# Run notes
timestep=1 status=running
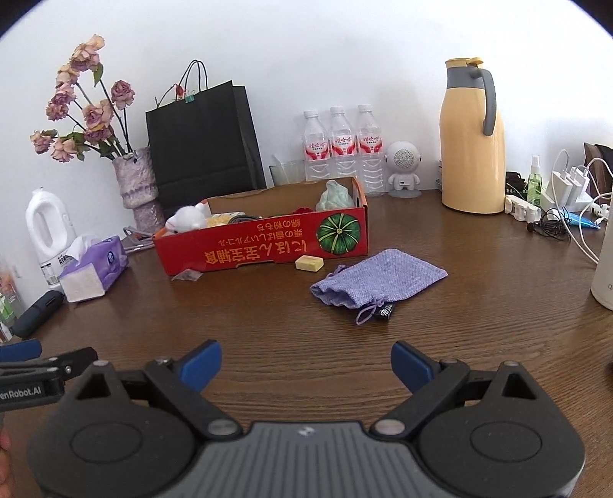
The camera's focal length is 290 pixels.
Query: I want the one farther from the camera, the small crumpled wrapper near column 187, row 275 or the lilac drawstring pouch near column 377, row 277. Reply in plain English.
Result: Comparing the lilac drawstring pouch near column 377, row 277 and the small crumpled wrapper near column 187, row 275, the more distant object is the small crumpled wrapper.
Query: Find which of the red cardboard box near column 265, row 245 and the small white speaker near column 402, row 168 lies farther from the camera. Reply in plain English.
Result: Of the red cardboard box near column 265, row 245 and the small white speaker near column 402, row 168, the one with the larger depth is the small white speaker.
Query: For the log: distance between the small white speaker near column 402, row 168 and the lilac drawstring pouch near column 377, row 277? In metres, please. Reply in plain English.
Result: The distance of the small white speaker near column 402, row 168 from the lilac drawstring pouch near column 377, row 277 is about 0.396 metres.
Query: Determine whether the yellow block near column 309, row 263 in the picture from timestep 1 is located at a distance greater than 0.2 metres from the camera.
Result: yes
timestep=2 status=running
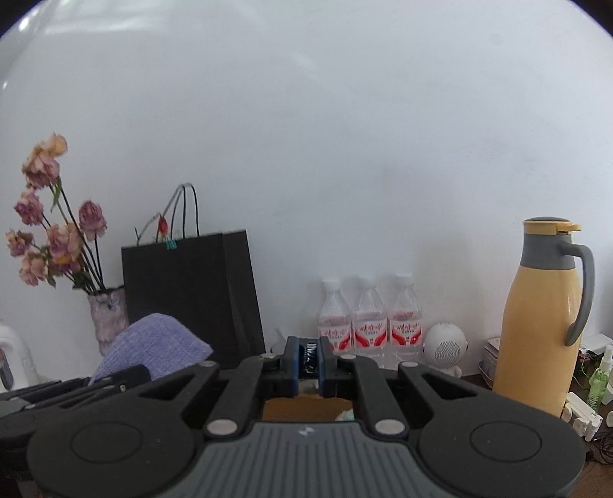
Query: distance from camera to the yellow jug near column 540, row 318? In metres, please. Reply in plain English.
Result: The yellow jug near column 540, row 318 is at a depth of 0.270 metres.
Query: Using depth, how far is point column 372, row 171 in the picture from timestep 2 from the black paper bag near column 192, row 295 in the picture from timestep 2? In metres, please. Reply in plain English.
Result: The direct distance between point column 372, row 171 in the picture from timestep 2 and the black paper bag near column 192, row 295 in the picture from timestep 2 works out to 0.375 metres.
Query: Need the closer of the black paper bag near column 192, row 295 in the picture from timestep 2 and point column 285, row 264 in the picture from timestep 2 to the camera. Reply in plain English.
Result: Of the two, the black paper bag near column 192, row 295 in the picture from timestep 2 and point column 285, row 264 in the picture from timestep 2, the one nearest the camera is the black paper bag near column 192, row 295 in the picture from timestep 2.
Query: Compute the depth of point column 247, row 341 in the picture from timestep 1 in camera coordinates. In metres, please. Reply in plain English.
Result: The photo places point column 247, row 341 in the picture from timestep 1 at a depth of 0.268 metres.
